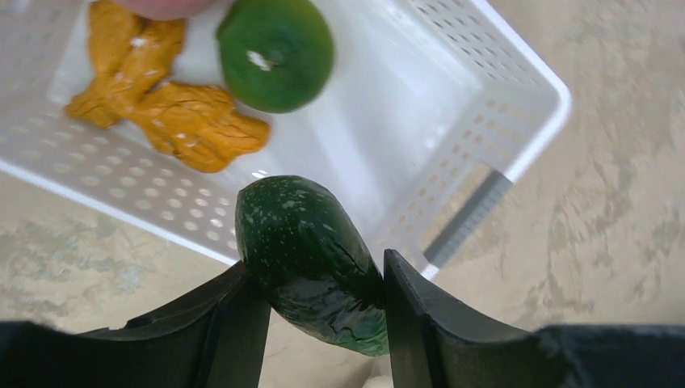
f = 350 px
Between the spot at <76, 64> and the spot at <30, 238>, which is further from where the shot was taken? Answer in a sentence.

Comparing how far the spot at <30, 238> and the spot at <76, 64> are from the camera, the farther is the spot at <30, 238>.

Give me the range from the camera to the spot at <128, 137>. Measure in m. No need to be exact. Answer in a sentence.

From where the picture was taken, the spot at <128, 137> is about 0.26 metres away.

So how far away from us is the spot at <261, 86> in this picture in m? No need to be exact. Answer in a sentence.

Measured from the camera, the spot at <261, 86> is 0.21 metres away.

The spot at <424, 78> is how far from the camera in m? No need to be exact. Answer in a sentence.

The image puts the spot at <424, 78> at a depth of 0.28 metres.

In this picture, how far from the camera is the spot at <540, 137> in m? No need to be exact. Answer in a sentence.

The image puts the spot at <540, 137> at a depth of 0.23 metres.

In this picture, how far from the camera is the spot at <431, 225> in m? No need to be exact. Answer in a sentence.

By my estimate, the spot at <431, 225> is 0.29 metres from the camera.

